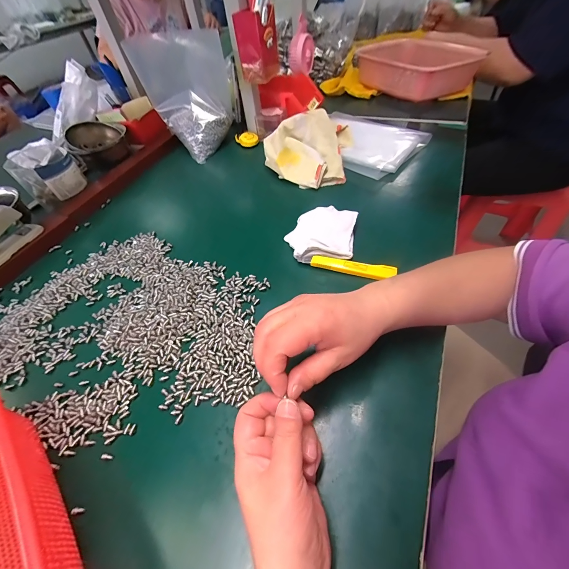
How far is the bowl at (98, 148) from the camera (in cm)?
59.4
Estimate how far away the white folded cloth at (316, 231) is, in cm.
40.6
